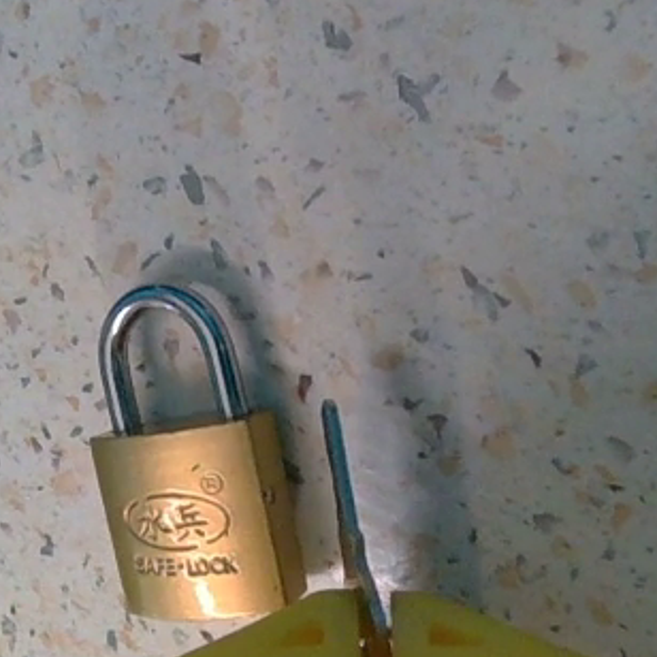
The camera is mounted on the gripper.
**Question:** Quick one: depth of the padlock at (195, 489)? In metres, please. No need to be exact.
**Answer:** around 0.10 metres

